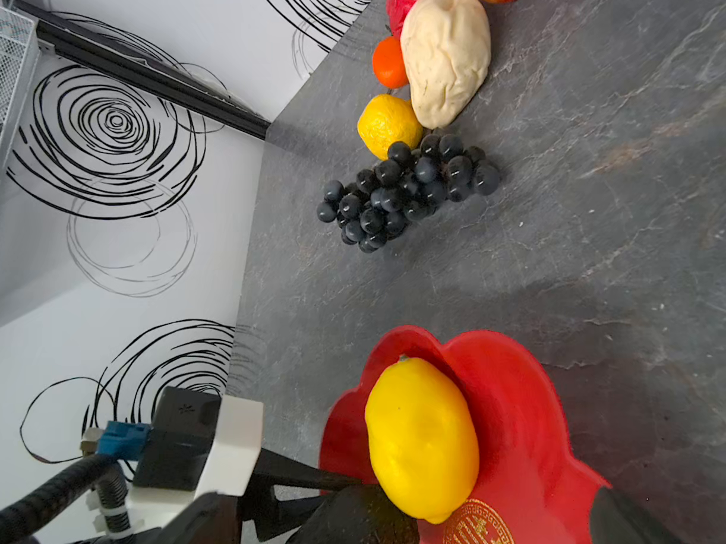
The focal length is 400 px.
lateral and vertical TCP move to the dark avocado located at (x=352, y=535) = 0.035m to the left; 0.131m down
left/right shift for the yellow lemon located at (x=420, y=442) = 0.003m to the right
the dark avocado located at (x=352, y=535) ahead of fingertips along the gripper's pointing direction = 0.079m
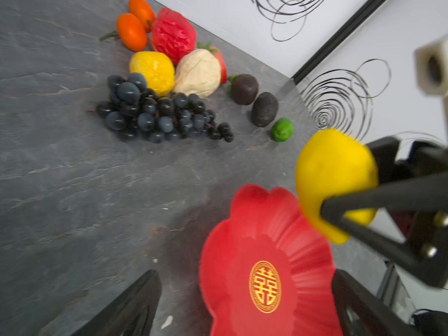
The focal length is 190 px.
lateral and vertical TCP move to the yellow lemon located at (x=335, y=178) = 0.065m to the right; 0.021m up
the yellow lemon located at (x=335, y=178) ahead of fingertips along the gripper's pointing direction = 0.058m
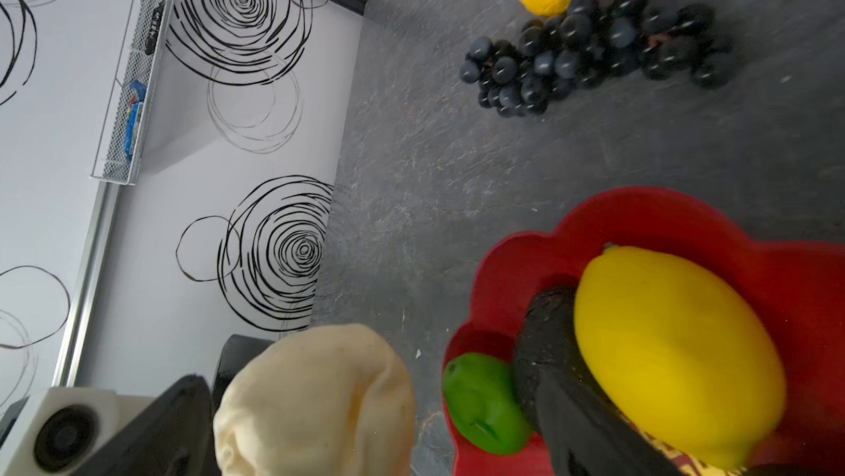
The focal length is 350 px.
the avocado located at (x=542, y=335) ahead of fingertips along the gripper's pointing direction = 0.085m
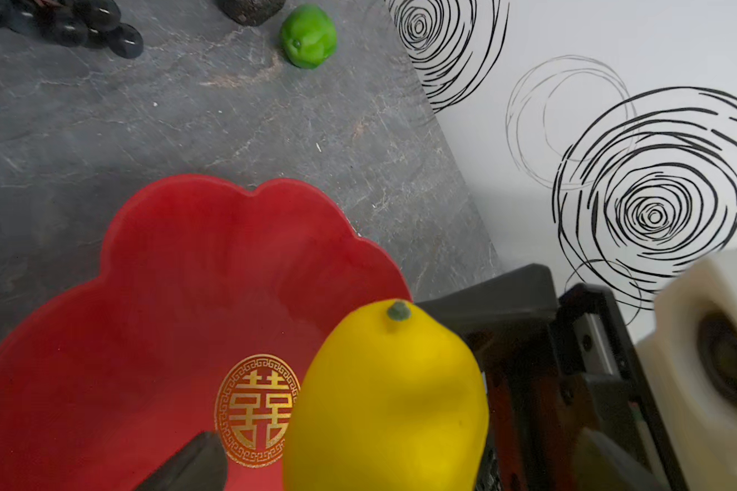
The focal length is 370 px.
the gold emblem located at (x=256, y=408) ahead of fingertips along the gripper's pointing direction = 0.095m
